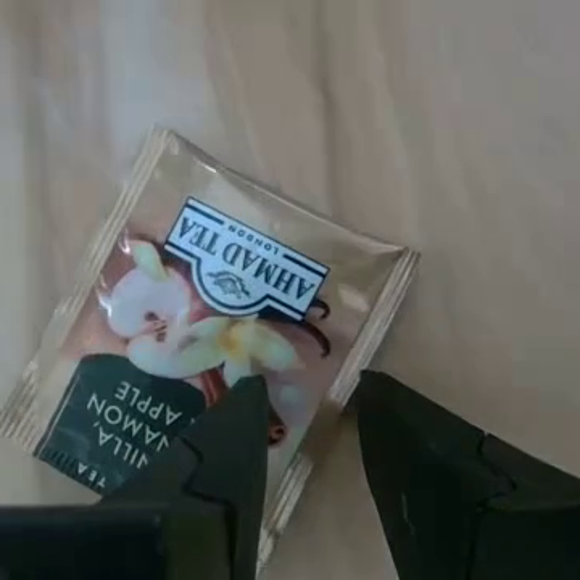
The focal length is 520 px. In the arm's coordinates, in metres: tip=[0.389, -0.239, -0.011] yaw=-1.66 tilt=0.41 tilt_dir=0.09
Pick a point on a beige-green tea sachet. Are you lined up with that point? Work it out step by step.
Beige-green tea sachet: at (198, 314)
Spot straight below the gripper: (307, 386)
Error right in the image: about -0.021 m
Error up in the image: about 0.015 m
Image right, in the arm's axes = (cos(yaw), sin(yaw)) = (cos(-1.66), sin(-1.66)) = (-0.089, -0.996)
Image up, in the arm's axes = (-sin(yaw), cos(yaw)) = (0.996, -0.089)
Move = error right * image right + error up * image up = -0.021 * (-0.089, -0.996) + 0.015 * (0.996, -0.089) = (0.017, 0.020) m
New position = tip + move = (0.389, -0.239) + (0.017, 0.020) = (0.406, -0.219) m
Distance to move = sqrt(0.017^2 + 0.020^2) = 0.026 m
Lined up (within 0.02 m)? 0.026 >= 0.02, so no
